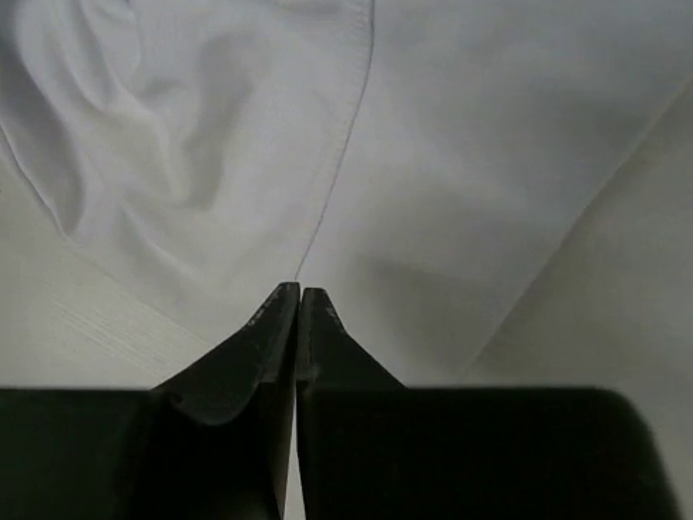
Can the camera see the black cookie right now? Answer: no
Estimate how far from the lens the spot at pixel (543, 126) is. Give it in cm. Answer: 15 cm
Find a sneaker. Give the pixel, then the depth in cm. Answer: This photo doesn't show any sneaker.
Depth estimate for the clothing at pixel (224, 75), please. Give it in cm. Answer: 18 cm
